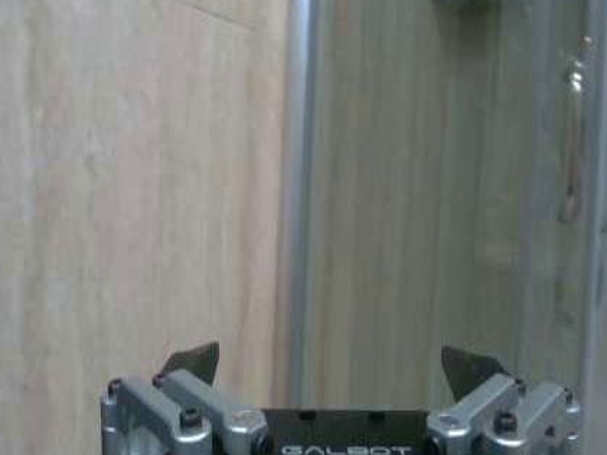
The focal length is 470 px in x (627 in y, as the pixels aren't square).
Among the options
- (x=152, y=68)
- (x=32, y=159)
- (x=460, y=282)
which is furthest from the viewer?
(x=460, y=282)

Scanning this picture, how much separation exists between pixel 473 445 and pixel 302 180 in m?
0.67

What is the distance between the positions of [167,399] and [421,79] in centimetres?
62.2

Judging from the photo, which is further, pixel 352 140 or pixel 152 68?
pixel 352 140

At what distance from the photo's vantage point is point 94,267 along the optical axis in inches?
20.89

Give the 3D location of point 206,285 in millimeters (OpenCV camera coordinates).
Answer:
(-136, 61, 670)

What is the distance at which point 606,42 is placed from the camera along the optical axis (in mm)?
576

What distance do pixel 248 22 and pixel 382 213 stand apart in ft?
0.98

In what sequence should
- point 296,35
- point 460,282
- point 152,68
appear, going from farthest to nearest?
point 296,35 → point 460,282 → point 152,68

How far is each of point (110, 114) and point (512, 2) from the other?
523mm

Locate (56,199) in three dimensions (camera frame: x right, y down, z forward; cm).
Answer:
(-25.8, -2.3, 49.1)

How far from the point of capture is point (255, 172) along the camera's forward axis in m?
0.73

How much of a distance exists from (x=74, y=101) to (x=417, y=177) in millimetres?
462

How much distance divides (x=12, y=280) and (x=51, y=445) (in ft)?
0.47

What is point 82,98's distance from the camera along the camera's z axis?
50.5 cm

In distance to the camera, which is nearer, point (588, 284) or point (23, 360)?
point (23, 360)

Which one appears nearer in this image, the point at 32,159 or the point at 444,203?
the point at 32,159

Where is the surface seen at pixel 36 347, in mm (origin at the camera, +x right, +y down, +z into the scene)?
(-276, 93, 489)

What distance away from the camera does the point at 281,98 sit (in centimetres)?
77.2

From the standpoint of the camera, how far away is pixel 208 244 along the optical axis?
0.66 m

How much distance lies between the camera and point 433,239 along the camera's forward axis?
0.68 m

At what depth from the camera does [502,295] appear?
2.075 ft

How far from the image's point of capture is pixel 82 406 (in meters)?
0.53
